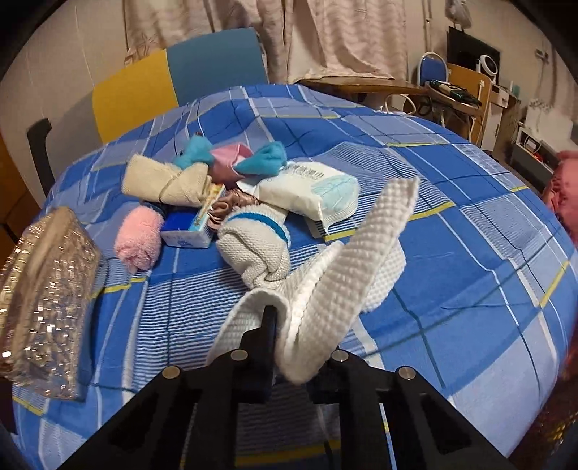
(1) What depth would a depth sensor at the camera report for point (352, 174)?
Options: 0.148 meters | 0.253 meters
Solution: 0.253 meters
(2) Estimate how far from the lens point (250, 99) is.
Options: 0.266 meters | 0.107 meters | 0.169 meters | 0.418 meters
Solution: 0.418 meters
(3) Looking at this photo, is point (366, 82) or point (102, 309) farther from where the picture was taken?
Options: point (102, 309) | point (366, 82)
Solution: point (366, 82)
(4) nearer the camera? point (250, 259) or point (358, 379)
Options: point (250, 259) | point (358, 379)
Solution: point (358, 379)
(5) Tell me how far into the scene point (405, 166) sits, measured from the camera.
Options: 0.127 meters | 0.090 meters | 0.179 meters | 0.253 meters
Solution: 0.253 meters
